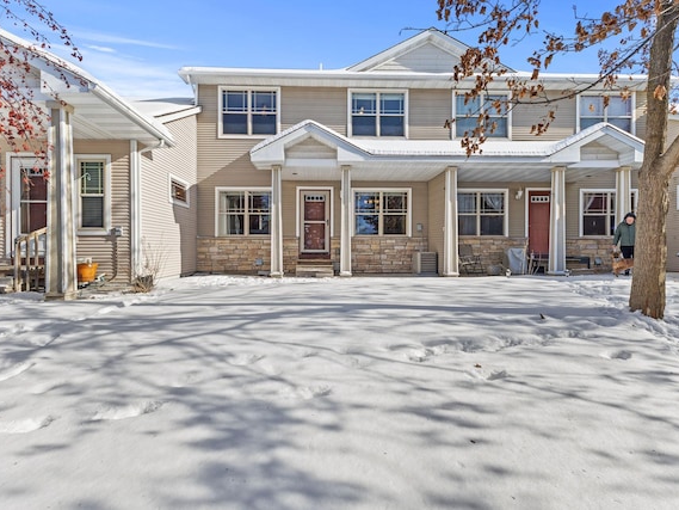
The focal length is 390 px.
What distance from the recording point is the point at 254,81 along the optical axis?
12.1 meters

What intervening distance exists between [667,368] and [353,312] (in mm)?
3134

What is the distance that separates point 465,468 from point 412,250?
36.6 ft

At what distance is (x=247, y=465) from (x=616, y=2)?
6.60 metres

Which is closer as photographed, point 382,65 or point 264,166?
point 264,166

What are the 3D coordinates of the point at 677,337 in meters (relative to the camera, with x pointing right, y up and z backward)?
(3.42, -0.83, -4.07)

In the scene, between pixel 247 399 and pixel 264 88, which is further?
pixel 264 88

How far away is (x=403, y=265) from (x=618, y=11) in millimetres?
9629

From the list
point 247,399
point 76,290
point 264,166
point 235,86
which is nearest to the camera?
point 247,399

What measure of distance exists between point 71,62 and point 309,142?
5.34 metres

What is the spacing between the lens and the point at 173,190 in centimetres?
1065

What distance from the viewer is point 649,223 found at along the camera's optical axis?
484 cm

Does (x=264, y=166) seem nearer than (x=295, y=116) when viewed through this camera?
Yes

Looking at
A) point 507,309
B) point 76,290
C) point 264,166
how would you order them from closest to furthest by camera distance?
point 507,309 < point 76,290 < point 264,166

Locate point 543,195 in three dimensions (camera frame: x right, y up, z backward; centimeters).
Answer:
(661, 194, -1294)

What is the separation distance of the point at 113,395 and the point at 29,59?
609 cm

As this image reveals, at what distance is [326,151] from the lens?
33.7ft

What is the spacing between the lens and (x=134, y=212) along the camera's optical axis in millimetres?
8561

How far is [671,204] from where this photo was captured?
1256cm

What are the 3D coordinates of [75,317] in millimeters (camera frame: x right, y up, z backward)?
(-3398, -798, -4997)

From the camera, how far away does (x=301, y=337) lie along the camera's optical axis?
3.95 m

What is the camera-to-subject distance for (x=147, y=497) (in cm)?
163

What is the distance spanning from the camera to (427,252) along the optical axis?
1241cm
